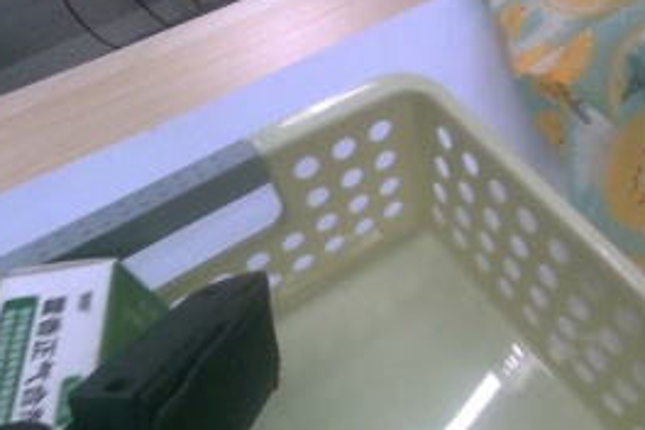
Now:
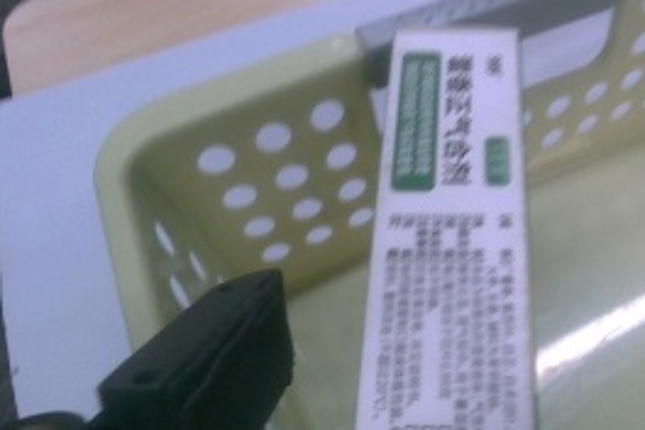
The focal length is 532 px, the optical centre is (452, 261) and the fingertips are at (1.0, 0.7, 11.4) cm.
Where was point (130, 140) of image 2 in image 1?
out of view
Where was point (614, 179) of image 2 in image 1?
[349, 300]
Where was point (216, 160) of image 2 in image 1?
out of view
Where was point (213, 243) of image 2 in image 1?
out of view
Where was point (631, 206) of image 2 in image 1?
[363, 323]
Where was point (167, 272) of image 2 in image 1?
out of view
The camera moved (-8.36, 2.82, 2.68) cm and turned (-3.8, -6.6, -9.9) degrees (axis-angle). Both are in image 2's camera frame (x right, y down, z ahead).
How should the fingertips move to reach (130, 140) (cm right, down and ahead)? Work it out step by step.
In image 1: out of view, so can't triangulate
Estimated depth ~ 12.5 cm
Right of the camera = (x - centre x) * depth / focal length = (130 - 452) * 12.5 / 532 = -7.6 cm
Down from the camera = (y - centre y) * depth / focal length = (140 - 261) * 12.5 / 532 = -2.8 cm
Offset = (right, down, depth) - fingertips = (-7.6, -2.8, 12.5) - (1.0, 0.7, 11.4) = (-8.6, -3.5, 1.1) cm
Between the fingers? no
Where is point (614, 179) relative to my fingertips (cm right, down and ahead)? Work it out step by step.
In image 1: (349, 300)
Lens distortion: small
Corrected for the turn = (349, 300) rotated by (3.8, 6.6, 9.9) degrees = (409, 252)
Shift in x = 409 - 614 = -205 px
Pixels from centre = 409 - 452 = -43 px
Depth = (focal length * move right - pixels from centre * move ahead) / shift = (532 * (-8.36) - (-43) * 2.68) / (-205) = (-4447.52 - (-115.24)) / (-205) = -4332.28 / (-205) = 21.1 cm
Right of the camera = (x - centre x) * depth / focal length = (614 - 452) * 21.1 / 532 = 6.4 cm
Down from the camera = (y - centre y) * depth / focal length = (179 - 261) * 21.1 / 532 = -3.3 cm
Offset = (right, down, depth) - fingertips = (6.4, -3.3, 21.1) - (1.0, 0.7, 11.4) = (5.4, -4.0, 9.7) cm
Between the fingers? no
